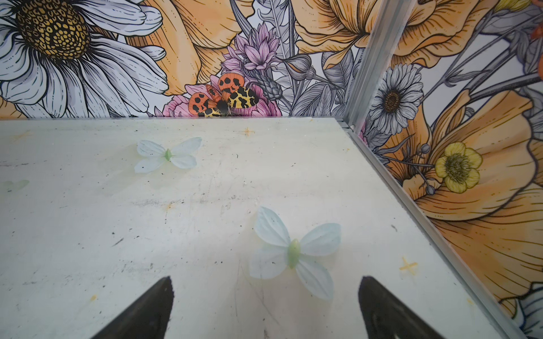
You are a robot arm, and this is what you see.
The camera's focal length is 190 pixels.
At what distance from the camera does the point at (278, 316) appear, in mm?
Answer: Around 166 millimeters.
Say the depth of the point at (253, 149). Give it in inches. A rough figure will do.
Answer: Around 13 inches.
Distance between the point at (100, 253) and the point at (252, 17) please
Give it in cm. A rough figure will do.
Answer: Around 39 centimeters.
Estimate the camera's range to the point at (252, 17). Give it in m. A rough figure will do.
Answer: Around 0.33 meters.
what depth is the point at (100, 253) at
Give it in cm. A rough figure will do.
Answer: Around 19 centimeters.
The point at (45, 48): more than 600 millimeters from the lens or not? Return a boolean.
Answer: False
